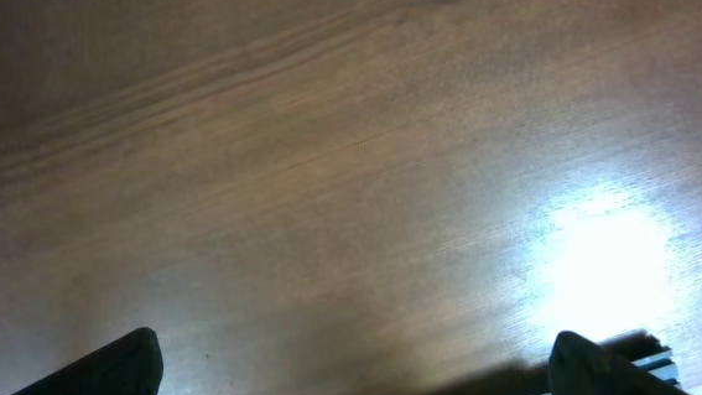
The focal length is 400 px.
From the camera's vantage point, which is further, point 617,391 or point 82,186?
point 82,186

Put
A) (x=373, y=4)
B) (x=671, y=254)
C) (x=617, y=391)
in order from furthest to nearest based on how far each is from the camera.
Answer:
(x=671, y=254) > (x=373, y=4) > (x=617, y=391)

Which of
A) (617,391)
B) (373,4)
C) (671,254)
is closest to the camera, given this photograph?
(617,391)

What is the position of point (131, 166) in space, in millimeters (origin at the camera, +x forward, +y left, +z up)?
(334, 182, 26)

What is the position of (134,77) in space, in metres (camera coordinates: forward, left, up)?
(0.322, 0.174, 0.096)

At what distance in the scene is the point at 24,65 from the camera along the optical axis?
32.4cm

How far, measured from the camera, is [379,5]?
30.7 cm

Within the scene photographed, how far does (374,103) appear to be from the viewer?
31.9 centimetres

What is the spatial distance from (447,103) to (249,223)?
189 mm

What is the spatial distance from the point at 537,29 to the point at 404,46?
4.04 inches

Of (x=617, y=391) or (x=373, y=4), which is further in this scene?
(x=373, y=4)

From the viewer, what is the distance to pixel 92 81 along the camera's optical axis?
32.4 cm

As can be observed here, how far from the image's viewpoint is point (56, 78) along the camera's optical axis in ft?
1.065

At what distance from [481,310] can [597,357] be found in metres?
0.283

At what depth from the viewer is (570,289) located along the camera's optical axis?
1.114ft

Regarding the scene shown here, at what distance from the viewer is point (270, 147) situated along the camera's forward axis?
1.075 ft

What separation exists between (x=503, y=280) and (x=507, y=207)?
64 millimetres

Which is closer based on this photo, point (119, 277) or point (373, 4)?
point (373, 4)

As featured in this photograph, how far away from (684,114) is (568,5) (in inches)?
4.99

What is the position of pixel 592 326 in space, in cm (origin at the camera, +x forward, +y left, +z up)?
(34.4, -21.0, -11.2)

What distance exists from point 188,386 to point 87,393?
345 millimetres

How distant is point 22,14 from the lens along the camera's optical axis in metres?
0.317

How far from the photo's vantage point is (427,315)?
0.347m
